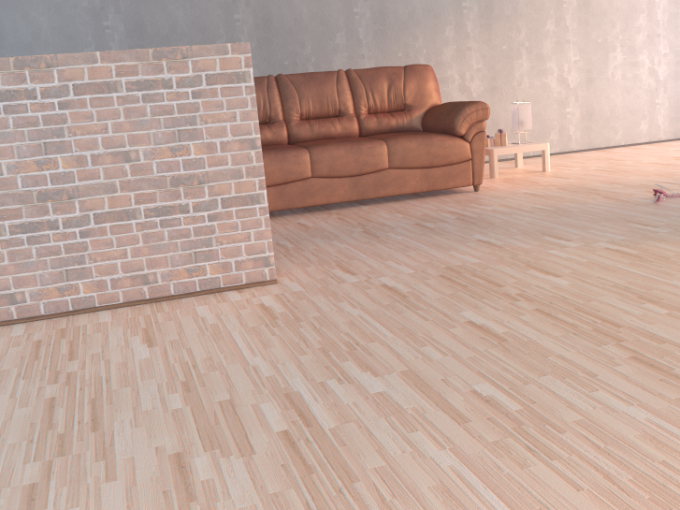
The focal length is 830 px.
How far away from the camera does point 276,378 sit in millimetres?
2526

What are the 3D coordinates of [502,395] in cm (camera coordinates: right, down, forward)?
(44, 38, 221)

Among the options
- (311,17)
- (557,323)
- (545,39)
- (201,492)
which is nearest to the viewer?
(201,492)

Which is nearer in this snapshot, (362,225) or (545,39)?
(362,225)

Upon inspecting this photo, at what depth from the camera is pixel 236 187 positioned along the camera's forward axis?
3.65 m

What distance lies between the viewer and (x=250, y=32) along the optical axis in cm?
713

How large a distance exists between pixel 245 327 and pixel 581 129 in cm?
596

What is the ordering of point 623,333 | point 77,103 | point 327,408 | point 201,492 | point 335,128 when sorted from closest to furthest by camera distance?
point 201,492 < point 327,408 < point 623,333 < point 77,103 < point 335,128

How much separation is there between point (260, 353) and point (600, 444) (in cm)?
127

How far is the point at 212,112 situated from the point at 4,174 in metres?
0.86

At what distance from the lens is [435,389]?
2.30 m

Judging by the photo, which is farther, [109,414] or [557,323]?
[557,323]

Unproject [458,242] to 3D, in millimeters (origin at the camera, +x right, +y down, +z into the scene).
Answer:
(619, -63, 4291)

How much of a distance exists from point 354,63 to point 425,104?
1145 mm

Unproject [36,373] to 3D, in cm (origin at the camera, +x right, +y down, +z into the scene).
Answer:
(-100, 39, 281)

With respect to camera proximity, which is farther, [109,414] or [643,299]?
[643,299]

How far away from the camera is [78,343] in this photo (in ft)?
10.2

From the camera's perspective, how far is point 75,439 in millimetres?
2221

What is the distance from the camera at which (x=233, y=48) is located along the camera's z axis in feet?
11.6

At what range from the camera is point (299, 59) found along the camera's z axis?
23.9ft

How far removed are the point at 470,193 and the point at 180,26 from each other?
9.33 ft

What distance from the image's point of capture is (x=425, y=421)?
209 cm

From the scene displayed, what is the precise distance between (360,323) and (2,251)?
1514 millimetres
